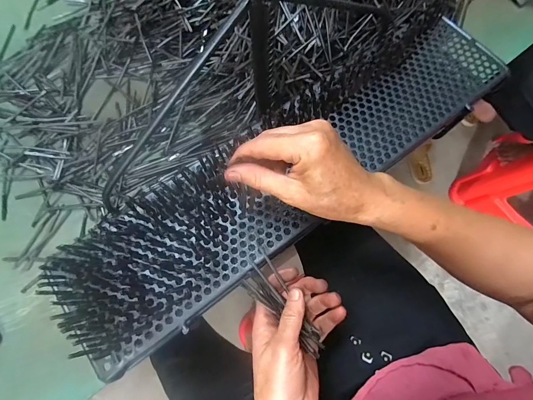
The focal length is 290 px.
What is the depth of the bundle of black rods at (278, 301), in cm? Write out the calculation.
Opposite edges: (249, 259), (316, 358)
Physical size ≈ 12.3 cm
Apparent size = √((316 − 249)² + (358 − 259)²) = 120 px
Depth = focal length × physical size / apparent size = 290 × 12.3 / 120 = 29.7 cm
